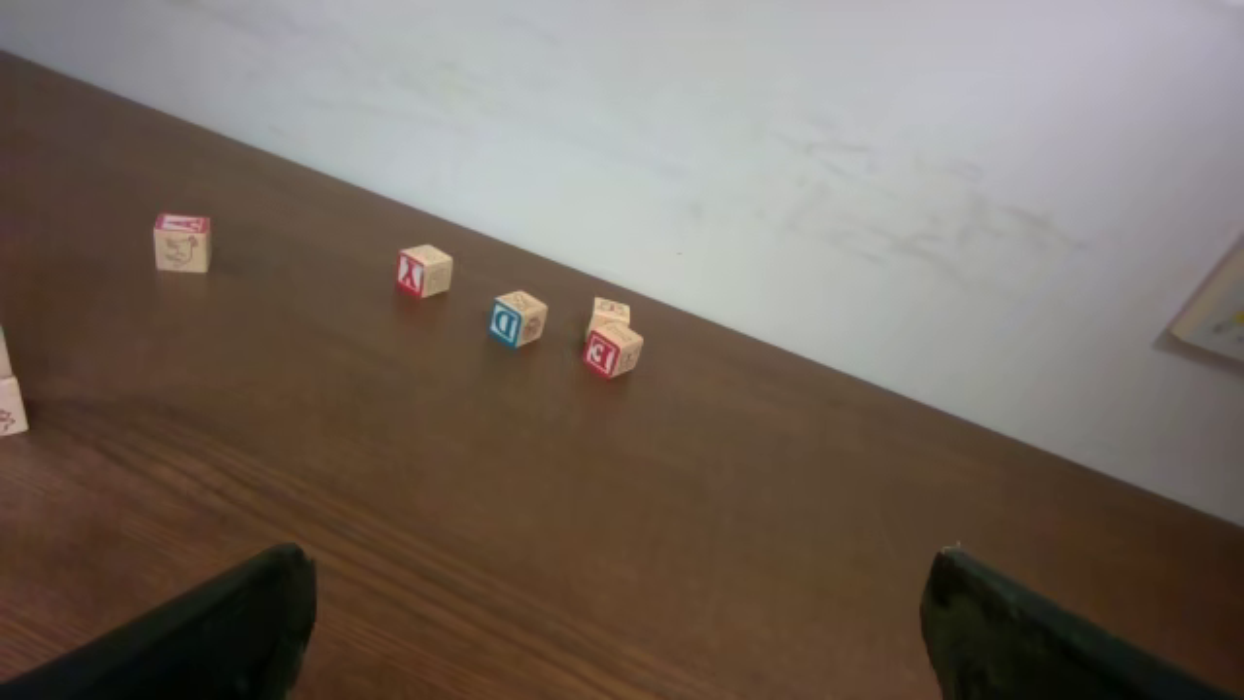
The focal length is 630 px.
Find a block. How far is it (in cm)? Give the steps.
Location: (519, 312)
Edges: (491, 309), (540, 328)
Size in pixels = sqrt((540 - 491)^2 + (328 - 309)^2) = 53 px
Actual size ≈ 4.0 cm
Depth = focal length * actual size / size in pixels = 630 * 4.0 / 53 = 47.5 cm
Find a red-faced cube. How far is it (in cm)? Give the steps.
Location: (424, 265)
Edges: (397, 271), (451, 271)
Size in pixels = 451 - 397 = 54 px
Actual size ≈ 4.2 cm
Depth = focal length * actual size / size in pixels = 630 * 4.2 / 54 = 49.0 cm
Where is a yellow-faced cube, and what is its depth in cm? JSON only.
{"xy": [611, 312], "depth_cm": 51.2}
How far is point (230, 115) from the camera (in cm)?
68.3
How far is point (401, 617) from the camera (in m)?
0.266
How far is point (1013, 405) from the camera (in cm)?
59.7
